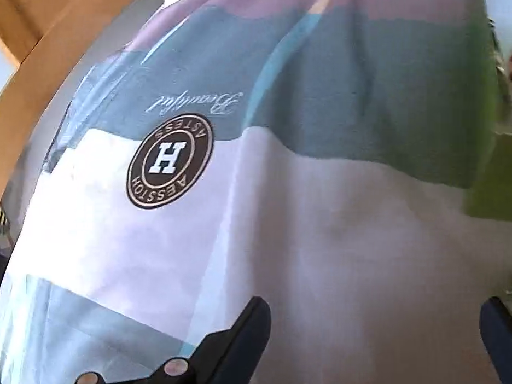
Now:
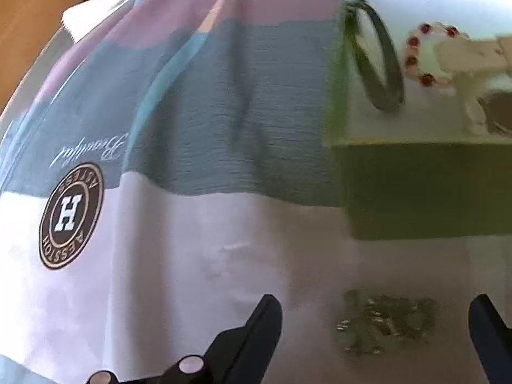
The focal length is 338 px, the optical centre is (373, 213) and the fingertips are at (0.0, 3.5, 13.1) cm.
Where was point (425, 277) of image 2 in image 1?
out of view
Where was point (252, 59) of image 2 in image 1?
[370, 46]
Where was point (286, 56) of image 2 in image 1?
[403, 50]
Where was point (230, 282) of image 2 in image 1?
[350, 237]
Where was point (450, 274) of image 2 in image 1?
out of view
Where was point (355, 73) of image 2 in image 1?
[496, 79]
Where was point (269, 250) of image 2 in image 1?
[390, 215]
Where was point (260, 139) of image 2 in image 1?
[383, 118]
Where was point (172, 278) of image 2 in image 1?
[291, 227]
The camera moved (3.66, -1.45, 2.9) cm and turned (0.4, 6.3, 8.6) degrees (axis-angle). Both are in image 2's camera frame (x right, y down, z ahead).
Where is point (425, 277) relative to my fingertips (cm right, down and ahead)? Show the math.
Same point in image 1: out of view, so can't triangulate
Depth by eye ≈ 13.8 cm
Right of the camera = (x - centre x) · depth / focal length = (425 - 373) · 13.8 / 338 = 2.1 cm
Down from the camera = (y - centre y) · depth / focal length = (277 - 213) · 13.8 / 338 = 2.6 cm
Offset = (right, down, depth) - fingertips = (2.1, 2.6, 13.8) - (0.0, 3.5, 13.1) = (2.1, -0.9, 0.7) cm
Between the fingers? maybe
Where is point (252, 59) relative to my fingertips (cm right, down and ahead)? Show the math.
Same point in image 1: (370, 46)
Lens distortion: too large to triangulate
Depth by eye ≈ 20.3 cm
Right of the camera ≈ -8.3 cm
Down from the camera ≈ -10.5 cm
Offset = (right, down, depth) - fingertips = (-8.3, -10.5, 20.3) - (0.0, 3.5, 13.1) = (-8.3, -14.0, 7.2) cm
Between the fingers? no
